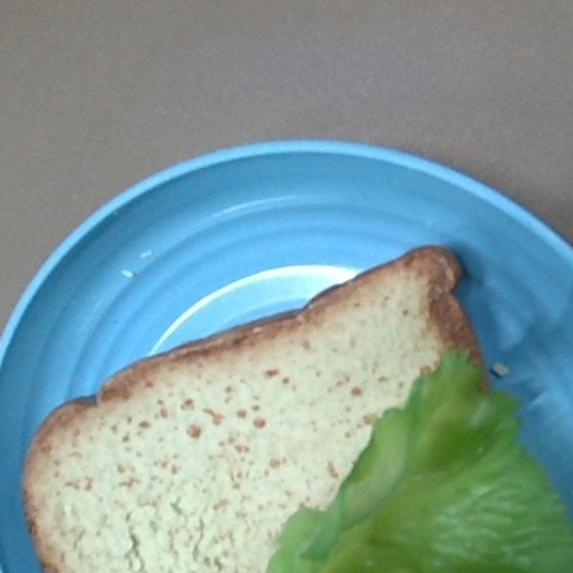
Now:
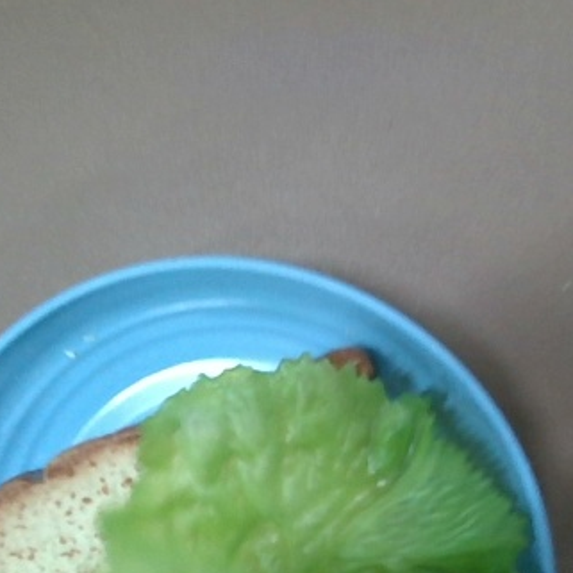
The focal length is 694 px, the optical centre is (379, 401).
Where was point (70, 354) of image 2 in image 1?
[128, 273]
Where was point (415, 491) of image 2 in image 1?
moved
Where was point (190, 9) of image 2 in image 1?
out of view
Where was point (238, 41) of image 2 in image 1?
out of view
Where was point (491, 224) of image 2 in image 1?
out of view
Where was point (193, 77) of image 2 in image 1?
out of view
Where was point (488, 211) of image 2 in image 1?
out of view
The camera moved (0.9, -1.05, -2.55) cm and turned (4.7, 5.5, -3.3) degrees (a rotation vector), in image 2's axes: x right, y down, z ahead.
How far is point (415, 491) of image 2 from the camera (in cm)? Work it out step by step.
In image 1: it moved, so can't triangulate
Depth ≈ 18.5 cm
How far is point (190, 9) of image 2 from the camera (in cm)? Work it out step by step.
In image 1: out of view, so can't triangulate
Depth ≈ 21.5 cm
